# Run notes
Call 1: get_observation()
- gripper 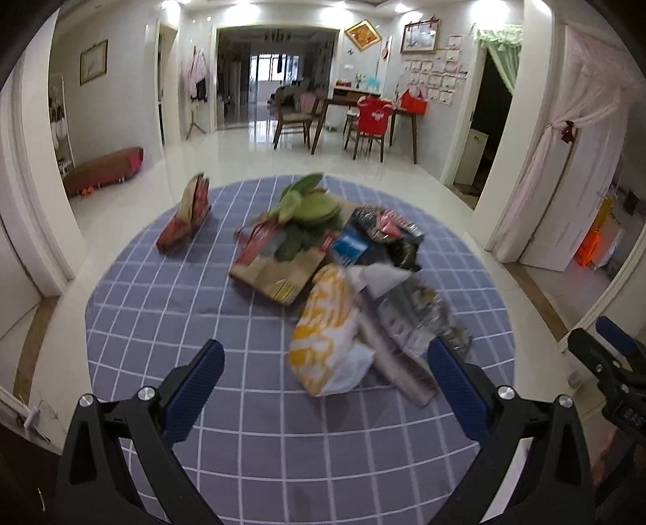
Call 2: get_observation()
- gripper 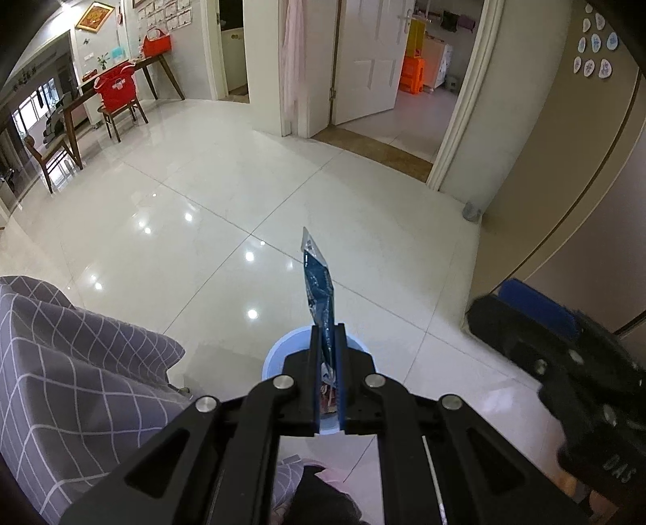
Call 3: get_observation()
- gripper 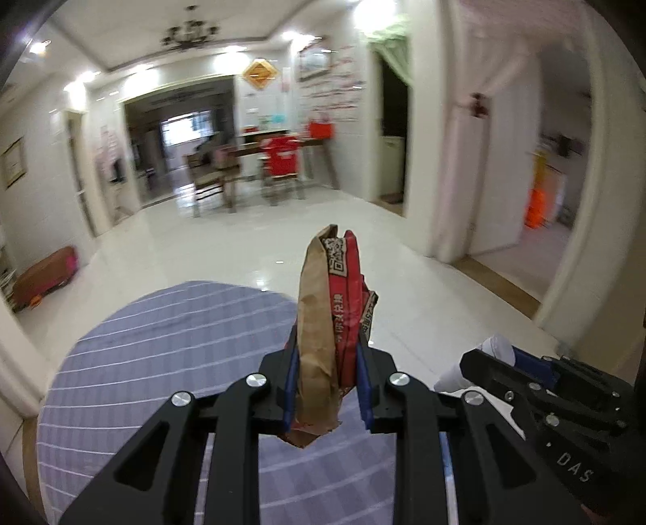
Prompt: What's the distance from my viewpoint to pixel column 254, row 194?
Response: Looks like 3.204 meters.

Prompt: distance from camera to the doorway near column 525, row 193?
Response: About 1.597 meters from the camera.

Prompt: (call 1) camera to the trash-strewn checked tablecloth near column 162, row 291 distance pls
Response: It's 0.245 meters away.

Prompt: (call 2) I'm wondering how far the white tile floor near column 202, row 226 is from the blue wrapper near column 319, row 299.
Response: Straight line: 1.029 meters.

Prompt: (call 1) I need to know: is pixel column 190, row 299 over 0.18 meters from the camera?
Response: yes

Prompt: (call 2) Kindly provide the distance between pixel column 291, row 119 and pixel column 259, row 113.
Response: Roughly 0.231 meters.

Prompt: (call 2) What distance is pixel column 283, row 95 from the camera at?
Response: That's 1.145 meters.

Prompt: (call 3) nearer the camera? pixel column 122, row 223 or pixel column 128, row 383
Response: Pixel column 128, row 383, by the look of it.

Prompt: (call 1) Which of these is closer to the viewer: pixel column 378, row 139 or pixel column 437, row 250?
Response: Looks like pixel column 437, row 250.

